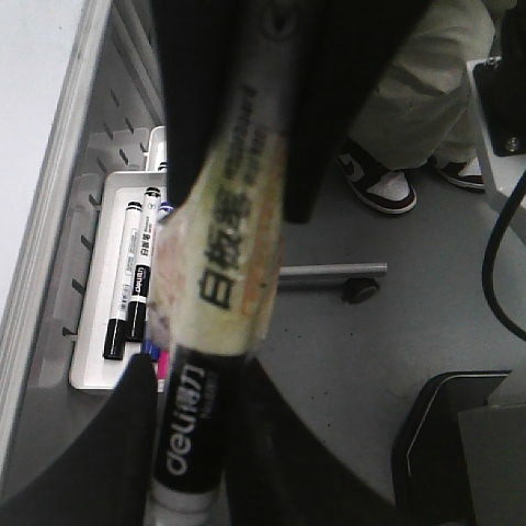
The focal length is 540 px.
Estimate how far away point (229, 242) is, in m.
0.092
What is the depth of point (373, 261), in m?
1.139
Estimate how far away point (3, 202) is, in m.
0.301
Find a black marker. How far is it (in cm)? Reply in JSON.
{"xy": [117, 329], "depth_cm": 43.5}
